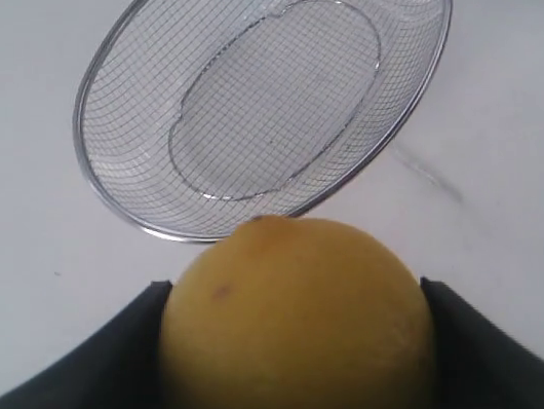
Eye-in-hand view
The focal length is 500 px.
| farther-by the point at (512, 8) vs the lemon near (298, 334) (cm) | 35.8 |
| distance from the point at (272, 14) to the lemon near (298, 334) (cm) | 39.6 |
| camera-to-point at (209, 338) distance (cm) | 8.8 |
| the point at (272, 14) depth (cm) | 43.4 |
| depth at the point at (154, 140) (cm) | 40.5 |
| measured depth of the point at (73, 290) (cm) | 37.1 |
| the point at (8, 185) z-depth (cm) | 40.8 |
